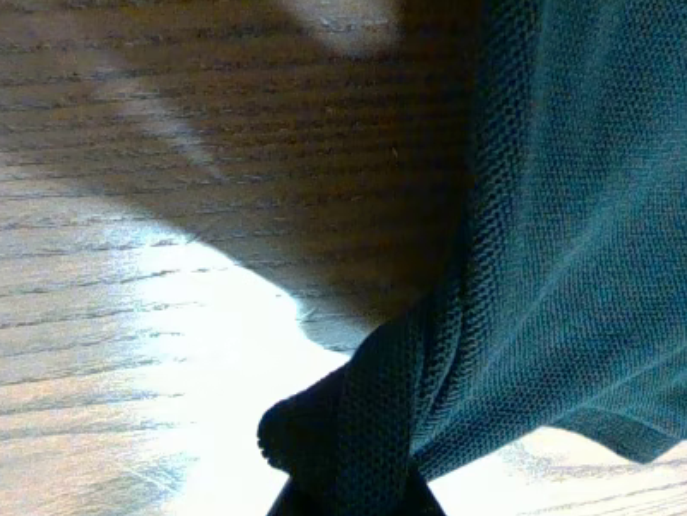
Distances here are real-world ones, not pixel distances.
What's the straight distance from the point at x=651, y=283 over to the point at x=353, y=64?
8.1 cm
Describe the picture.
A dark teal, textured cloth is bunched and gathered near the bottom of the view, above a wood-grain surface with a bright glare and a dark shadow.
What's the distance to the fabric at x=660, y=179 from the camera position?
10.8 cm
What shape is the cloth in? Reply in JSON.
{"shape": "irregular, bunched at one end and spreading out in folds"}
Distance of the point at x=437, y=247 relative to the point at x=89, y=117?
6.6 cm
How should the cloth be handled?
Grip it gently and avoid pulling hard, so the knit-like material doesn't snag or stretch.
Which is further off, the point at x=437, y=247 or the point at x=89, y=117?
the point at x=437, y=247
